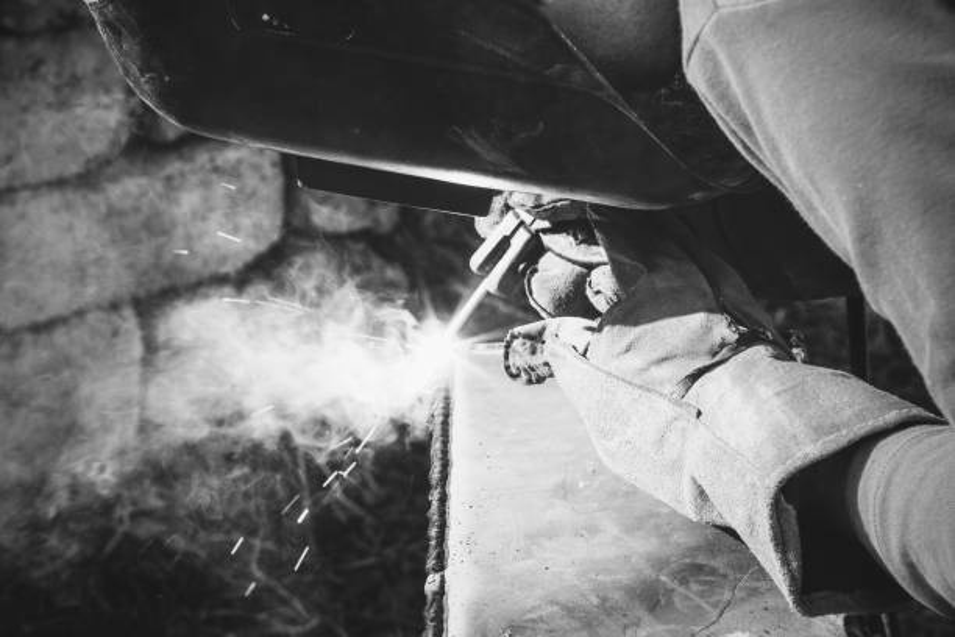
What's the minimum gripper opening that fits around the leather welding glove at column 706, row 397?
=> 0.130 m
the depth at the leather welding glove at column 706, row 397?
=> 0.381 m
